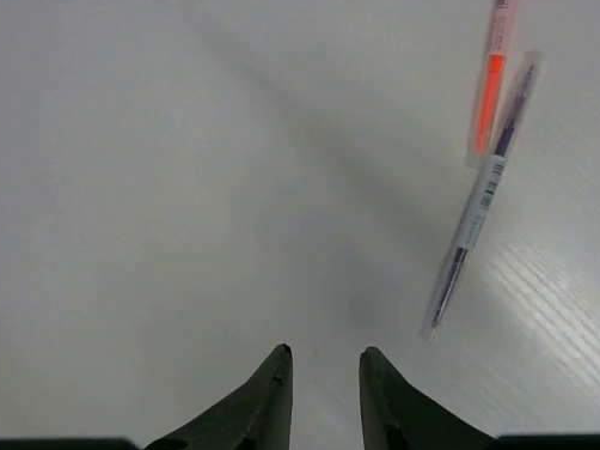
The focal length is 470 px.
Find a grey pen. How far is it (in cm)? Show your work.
Location: (484, 190)
Edges: (431, 327), (536, 54)
Size in the image = sqrt((536 - 431)^2 + (327 - 54)^2) = 292 px
Real size: about 14.5 cm
Depth = focal length * real size / size in the image = 470 * 14.5 / 292 = 23.3 cm
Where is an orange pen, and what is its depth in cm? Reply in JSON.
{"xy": [508, 14], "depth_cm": 22.6}
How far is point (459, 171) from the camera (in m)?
0.243
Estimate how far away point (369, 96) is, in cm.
25.1
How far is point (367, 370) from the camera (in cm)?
12.1
